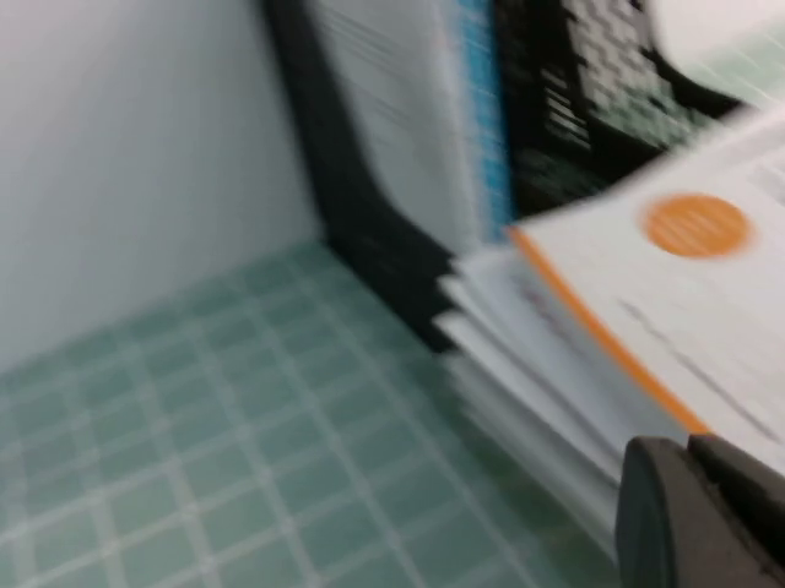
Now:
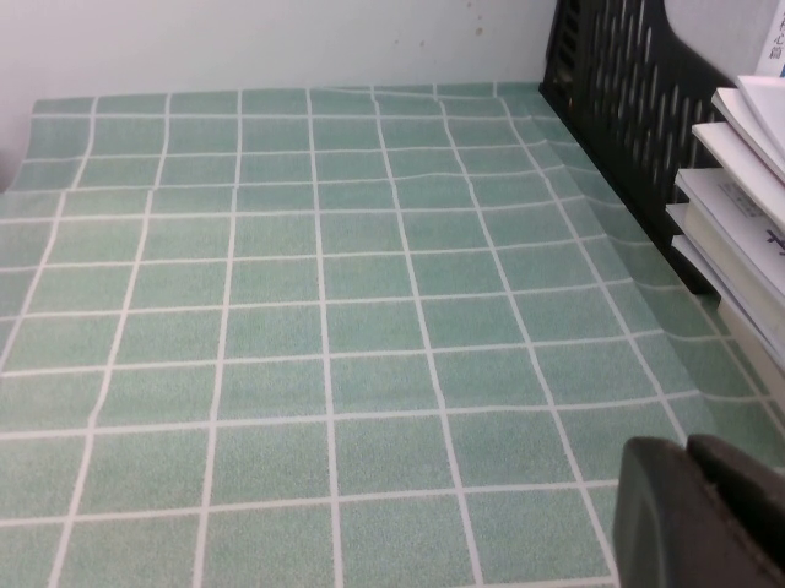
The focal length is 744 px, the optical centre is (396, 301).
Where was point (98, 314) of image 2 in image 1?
out of view
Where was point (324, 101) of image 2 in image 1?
[132, 331]
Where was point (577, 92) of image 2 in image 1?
[353, 256]
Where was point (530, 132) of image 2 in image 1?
[327, 301]
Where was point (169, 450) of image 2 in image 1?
out of view
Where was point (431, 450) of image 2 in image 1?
out of view
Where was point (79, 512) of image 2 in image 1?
out of view
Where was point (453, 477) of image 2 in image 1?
out of view
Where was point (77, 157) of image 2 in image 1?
out of view
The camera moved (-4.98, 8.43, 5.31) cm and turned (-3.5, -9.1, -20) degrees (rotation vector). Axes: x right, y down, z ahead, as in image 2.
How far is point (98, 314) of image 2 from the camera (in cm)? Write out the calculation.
Same point in image 1: out of view, so can't triangulate
Depth by eye ≈ 37.8 cm
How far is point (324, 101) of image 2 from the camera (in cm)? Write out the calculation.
Same point in image 1: (132, 331)
Lens distortion: small
Corrected for the turn = (132, 331) rotated by (3.5, 9.1, 20) degrees = (269, 217)
Parallax in y = 217 − 101 = 116 px
Pixels from centre = 217 − 301 = -84 px
Depth = (focal length × move down − pixels from centre × move ahead) / parallax = (744 × 8.43 − (-84) × 5.31) / 116 = (6271.92 − (-446.04)) / 116 = 6717.96 / 116 = 57.9 cm
